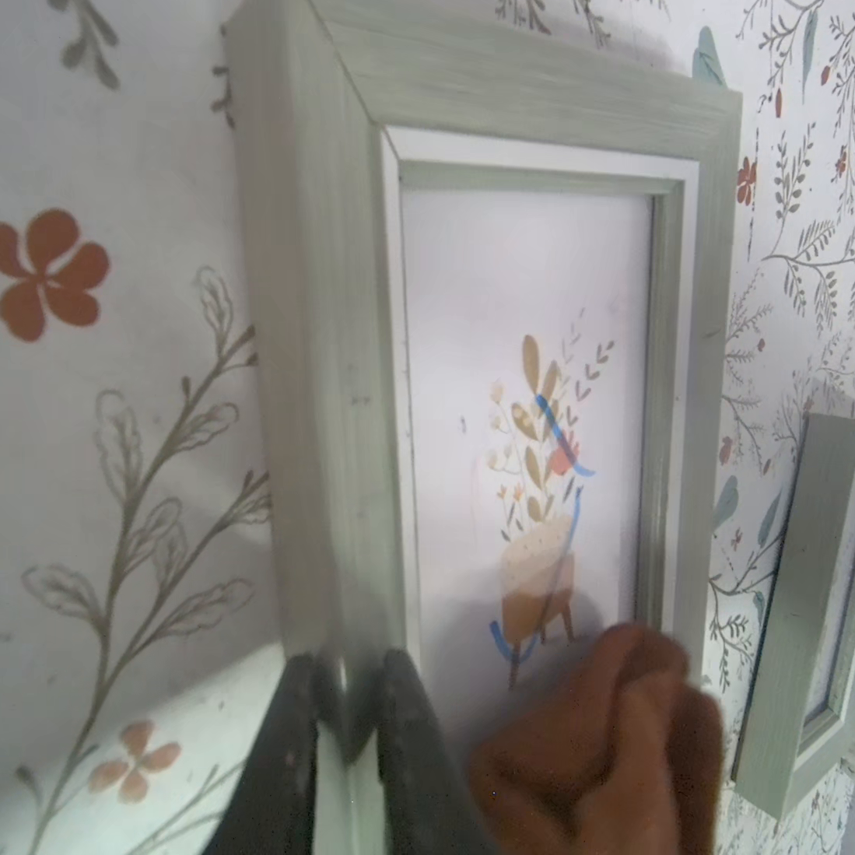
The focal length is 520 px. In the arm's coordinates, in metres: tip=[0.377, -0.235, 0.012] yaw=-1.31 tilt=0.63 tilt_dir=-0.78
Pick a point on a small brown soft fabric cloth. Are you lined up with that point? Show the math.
Small brown soft fabric cloth: pixel (600, 775)
Spot straight below the gripper: (318, 630)
Error right in the image ≈ 0.057 m
Error up in the image ≈ -0.038 m
Image right, in the arm's axes = (cos(yaw), sin(yaw)) = (cos(-1.31), sin(-1.31)) = (0.258, -0.966)
Image up, in the arm's axes = (-sin(yaw), cos(yaw)) = (0.966, 0.258)
Move = error right × image right + error up × image up = 0.057 × (0.258, -0.966) + (-0.038) × (0.966, 0.258) = (-0.022, -0.065) m
Target = tip + move = (0.377, -0.235) + (-0.022, -0.065) = (0.355, -0.300) m
Distance to move = √((-0.022)² + (-0.065)²) = 0.069 m
Lined up (within 0.02 m)? 0.069 ≥ 0.02, so no
